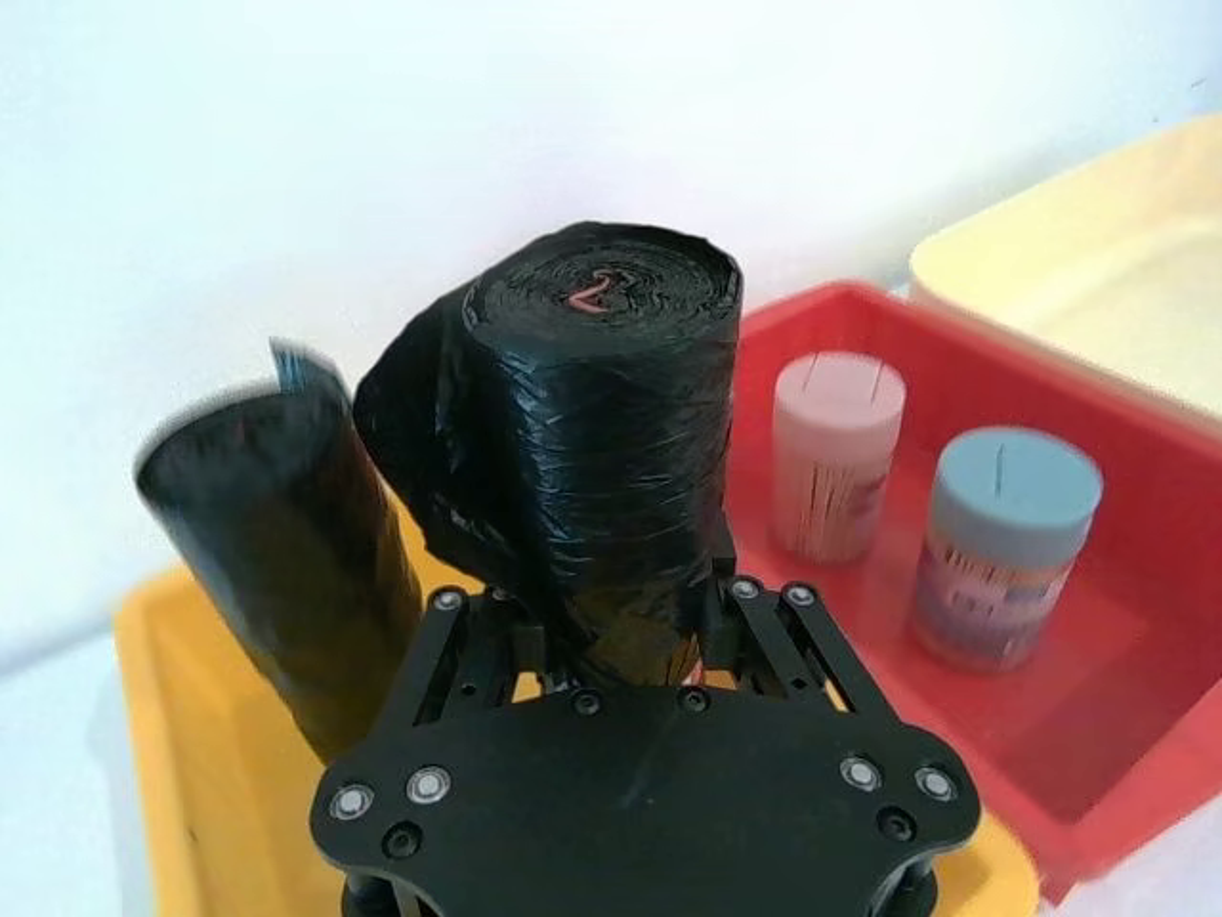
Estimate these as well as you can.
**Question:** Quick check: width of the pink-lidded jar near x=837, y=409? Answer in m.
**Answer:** Around 0.045 m, I'd say.

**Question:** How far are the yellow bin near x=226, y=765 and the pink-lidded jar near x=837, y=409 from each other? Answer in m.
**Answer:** approx 0.260 m

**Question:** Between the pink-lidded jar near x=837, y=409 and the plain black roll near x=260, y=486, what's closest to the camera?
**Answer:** The closer one is the plain black roll.

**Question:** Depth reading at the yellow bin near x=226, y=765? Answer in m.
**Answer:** About 0.267 m.

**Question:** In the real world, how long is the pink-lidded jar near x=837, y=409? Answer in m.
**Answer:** It's 0.091 m long.

